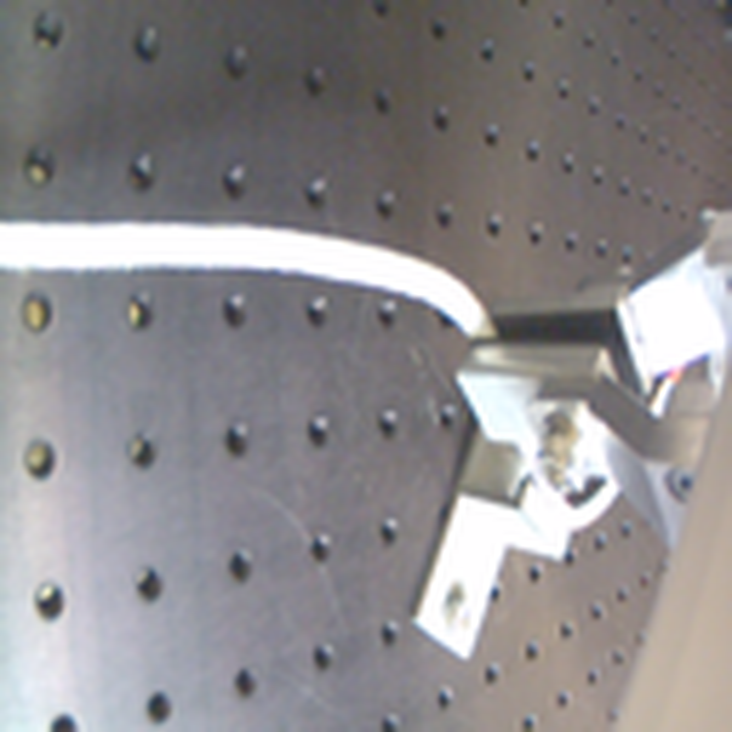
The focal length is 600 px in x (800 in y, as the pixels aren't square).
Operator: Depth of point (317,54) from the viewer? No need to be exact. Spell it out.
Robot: six inches
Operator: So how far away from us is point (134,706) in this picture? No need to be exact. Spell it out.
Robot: five inches
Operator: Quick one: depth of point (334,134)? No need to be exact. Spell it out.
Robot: six inches
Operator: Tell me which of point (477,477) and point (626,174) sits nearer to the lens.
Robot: point (477,477)
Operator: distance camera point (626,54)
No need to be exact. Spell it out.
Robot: ten inches
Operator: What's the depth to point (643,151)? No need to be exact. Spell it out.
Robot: ten inches
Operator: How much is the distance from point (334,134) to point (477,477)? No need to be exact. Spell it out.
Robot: four inches
